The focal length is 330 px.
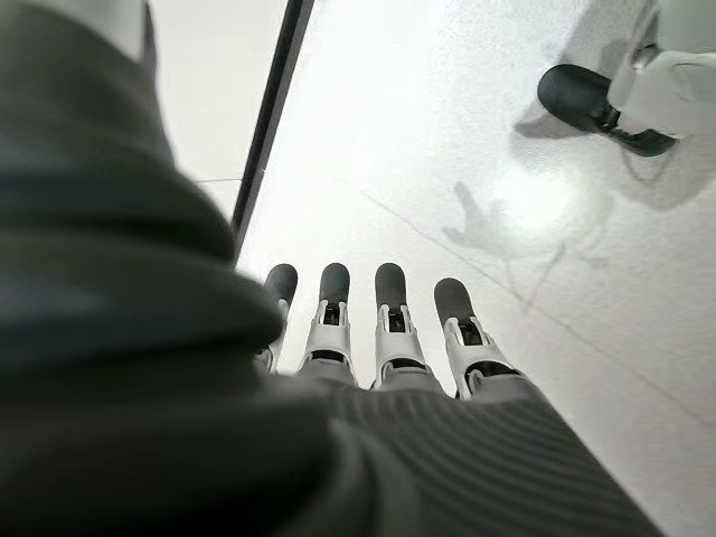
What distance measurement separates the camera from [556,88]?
42.2cm

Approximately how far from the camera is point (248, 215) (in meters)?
0.77

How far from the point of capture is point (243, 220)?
2.529 ft

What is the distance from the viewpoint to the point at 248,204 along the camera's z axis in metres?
0.75

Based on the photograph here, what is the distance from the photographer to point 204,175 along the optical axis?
617mm
